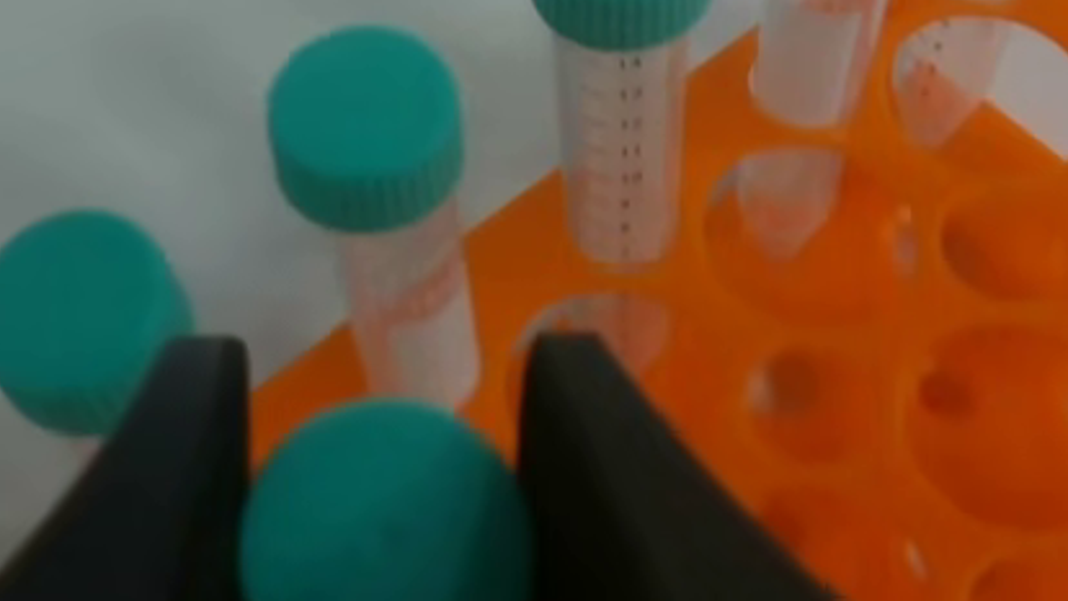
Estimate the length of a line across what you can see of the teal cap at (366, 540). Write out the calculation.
Physical size ≈ 1.9 cm
Edge pixels: (241, 540), (530, 540)
Size in pixels = 530 − 241 = 289 px
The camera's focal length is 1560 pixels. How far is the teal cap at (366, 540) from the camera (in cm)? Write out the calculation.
Depth = focal length × physical size / size in pixels = 1560 × 1.9 / 289 = 10.3 cm
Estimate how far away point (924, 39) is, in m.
0.25
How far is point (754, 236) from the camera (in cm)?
25.5
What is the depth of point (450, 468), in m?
0.11
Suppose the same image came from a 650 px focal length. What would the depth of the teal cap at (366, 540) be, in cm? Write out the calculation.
Depth = focal length × physical size / size in pixels = 650 × 1.9 / 289 = 4.3 cm
